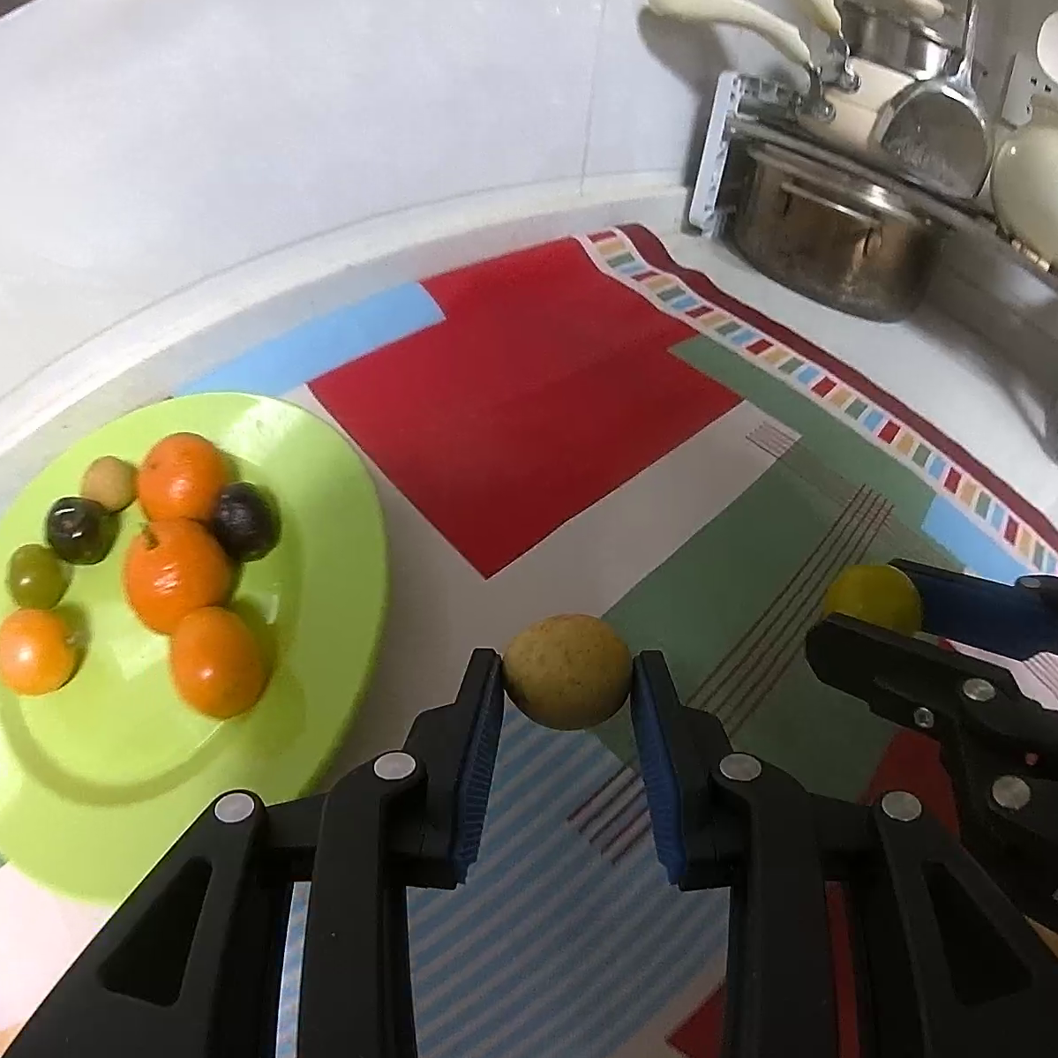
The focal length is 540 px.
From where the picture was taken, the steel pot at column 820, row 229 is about 0.336 metres away.
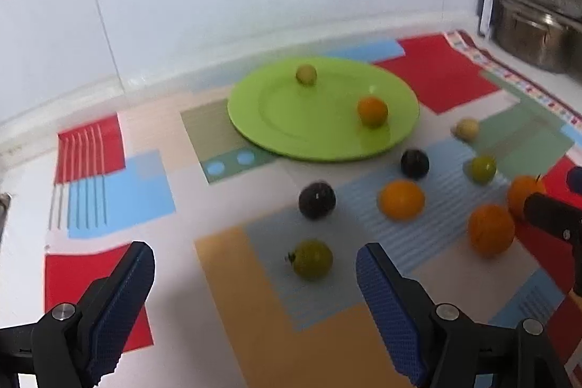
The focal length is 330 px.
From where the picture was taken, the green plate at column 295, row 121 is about 0.352 metres away.
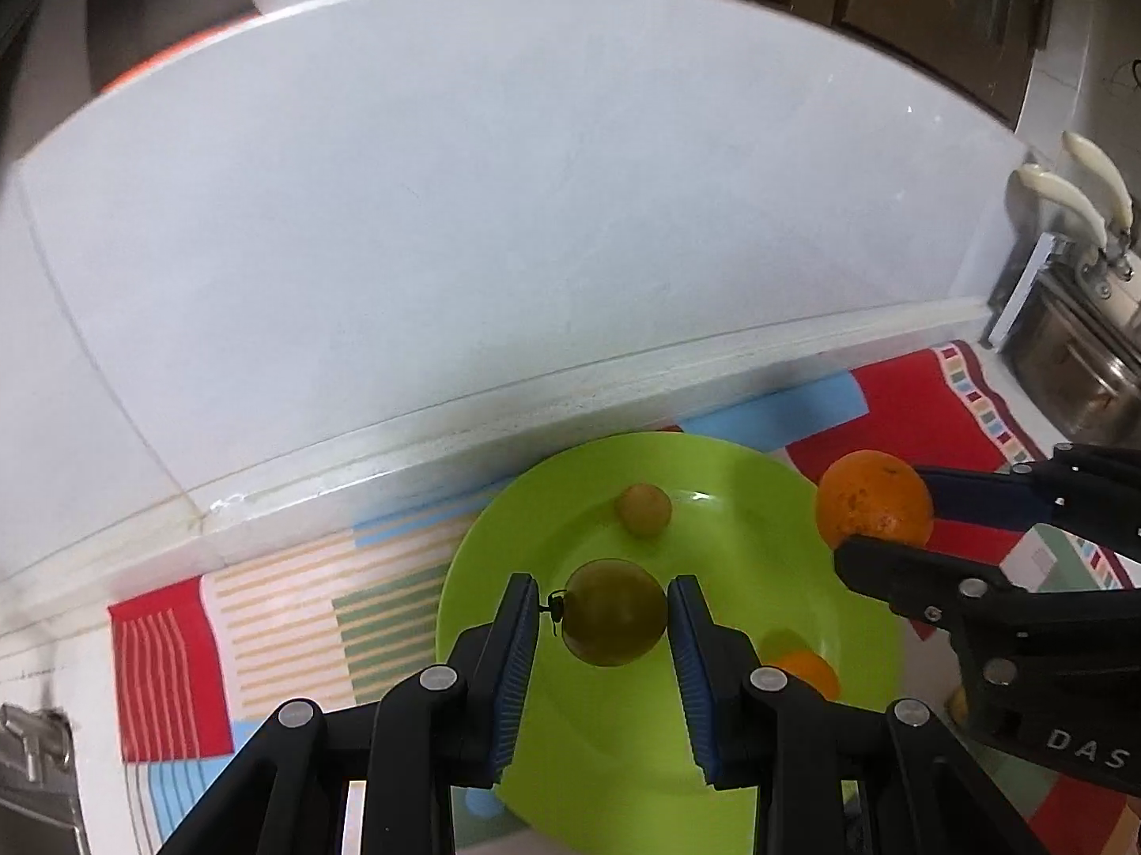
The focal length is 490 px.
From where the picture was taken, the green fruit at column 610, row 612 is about 0.108 metres away.
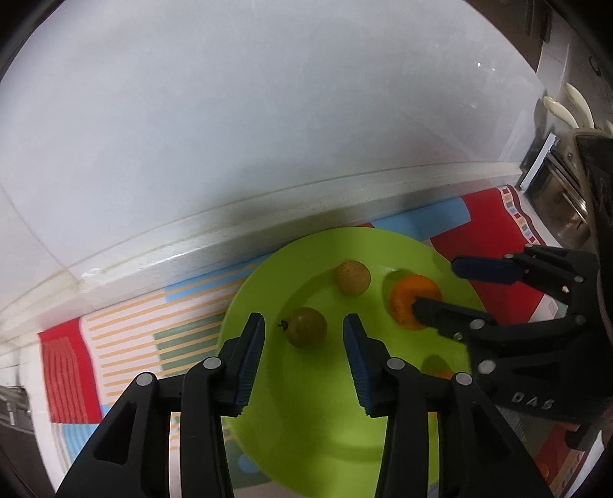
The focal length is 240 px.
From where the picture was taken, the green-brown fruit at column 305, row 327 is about 0.143 metres away.
